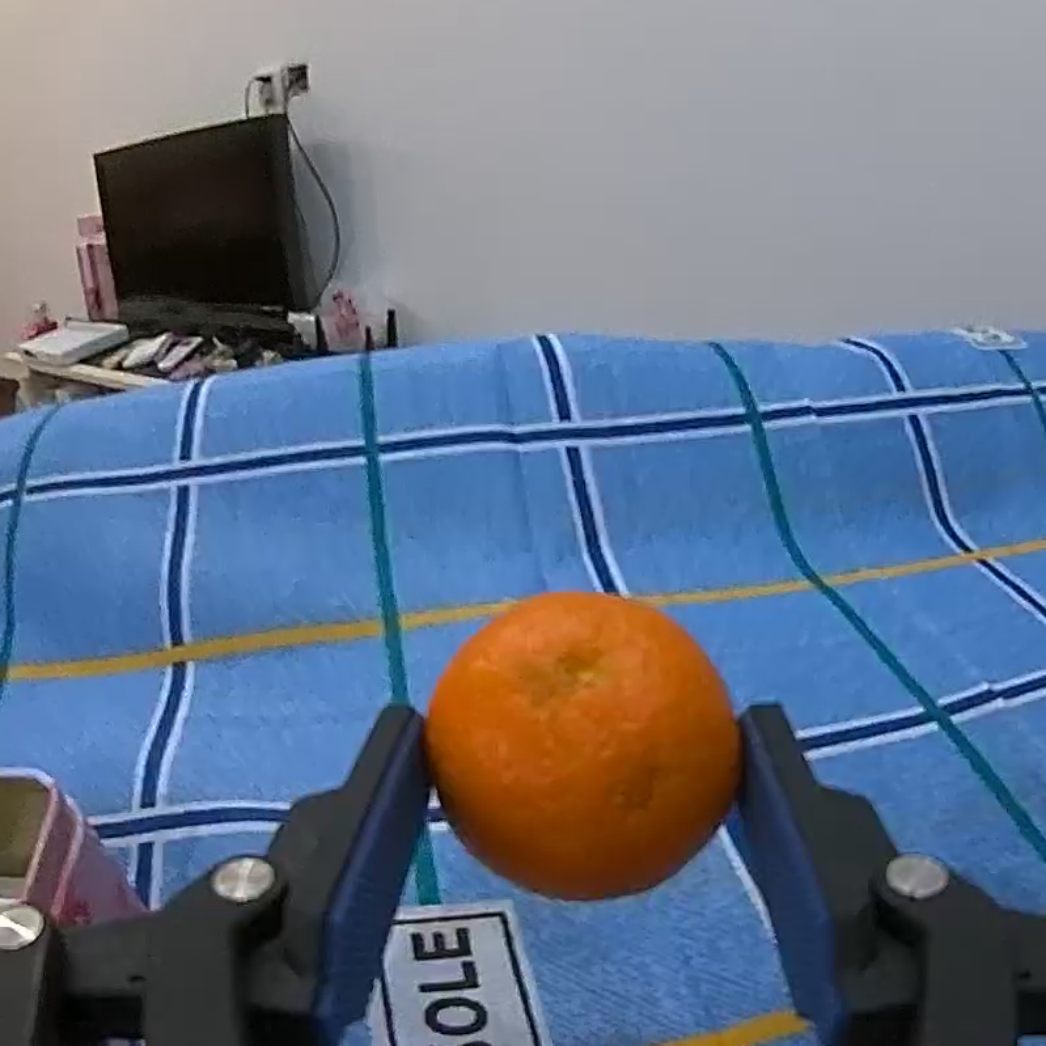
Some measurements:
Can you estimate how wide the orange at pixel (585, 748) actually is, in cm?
Roughly 4.3 cm

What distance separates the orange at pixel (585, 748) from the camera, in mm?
Roughly 100 mm

